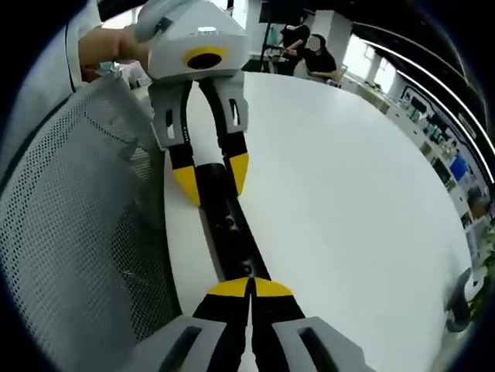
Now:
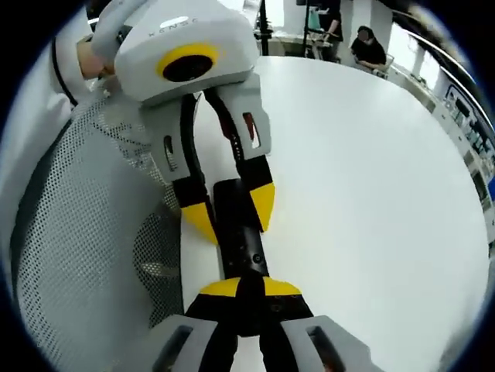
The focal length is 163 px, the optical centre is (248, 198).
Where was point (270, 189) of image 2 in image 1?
[245, 158]
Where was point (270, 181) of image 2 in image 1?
[245, 152]
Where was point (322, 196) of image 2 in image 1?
[286, 170]
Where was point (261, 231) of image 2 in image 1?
[237, 195]
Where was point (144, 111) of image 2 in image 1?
[153, 90]
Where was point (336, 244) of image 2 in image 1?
[305, 203]
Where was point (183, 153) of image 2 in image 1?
[181, 124]
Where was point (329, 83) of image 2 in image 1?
[284, 92]
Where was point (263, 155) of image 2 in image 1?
[241, 131]
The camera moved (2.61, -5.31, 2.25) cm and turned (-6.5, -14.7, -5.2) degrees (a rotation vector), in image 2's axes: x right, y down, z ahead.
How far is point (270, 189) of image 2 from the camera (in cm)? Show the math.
Same point in image 1: (245, 158)
Lens distortion: small
Without the rotation = (245, 158) rotated by (6.5, 14.7, 5.2) degrees = (293, 138)
Parallax in y = 138 − 189 = -51 px
Pixels from centre = 138 − 198 = -60 px
Depth = (focal length × move down − pixels from centre × move ahead) ÷ parallax = (163 × (-5.31) − (-60) × 2.25) ÷ (-51) = (-865.53 − (-135)) ÷ (-51) = -730.53 ÷ (-51) = 14.3 cm
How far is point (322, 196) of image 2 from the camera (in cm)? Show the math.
Same point in image 1: (286, 170)
Lens distortion: too large to triangulate
Depth by eye ≈ 17.1 cm
